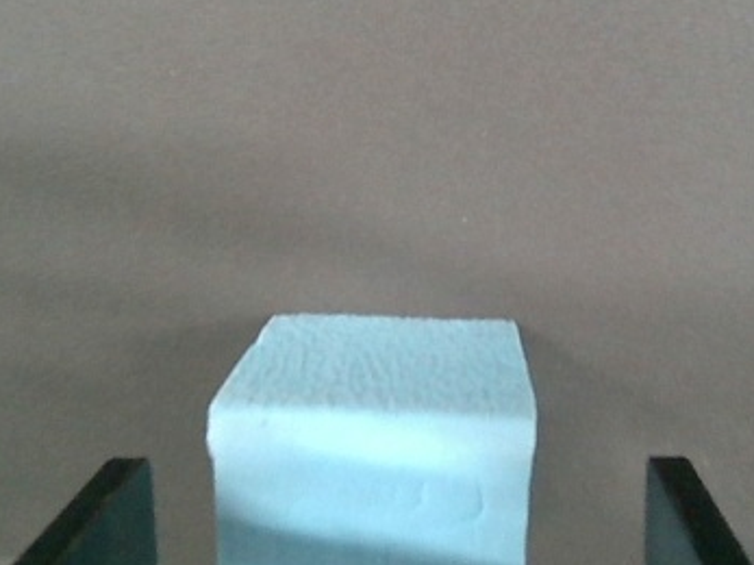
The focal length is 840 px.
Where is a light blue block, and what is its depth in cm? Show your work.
Position in the image: (372, 437)
Edge pixels: (218, 511), (526, 511)
Size in pixels = 526 - 218 = 308 px
True size ≈ 5.3 cm
Depth = focal length × true size / size in pixels = 840 × 5.3 / 308 = 14.5 cm
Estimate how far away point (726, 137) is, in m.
0.196
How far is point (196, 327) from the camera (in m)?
0.202
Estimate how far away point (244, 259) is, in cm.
20.0
